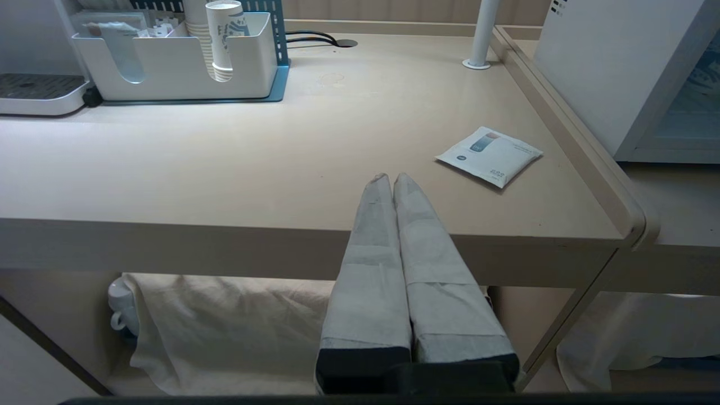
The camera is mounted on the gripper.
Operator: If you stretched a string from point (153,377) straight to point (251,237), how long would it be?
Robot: approx 569 mm
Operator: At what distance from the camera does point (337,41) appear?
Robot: Its depth is about 878 mm.
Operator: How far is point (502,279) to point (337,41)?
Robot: It's about 684 mm.
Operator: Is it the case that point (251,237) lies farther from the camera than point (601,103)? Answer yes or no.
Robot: no
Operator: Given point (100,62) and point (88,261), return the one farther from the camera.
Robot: Point (100,62) is the more distant one.
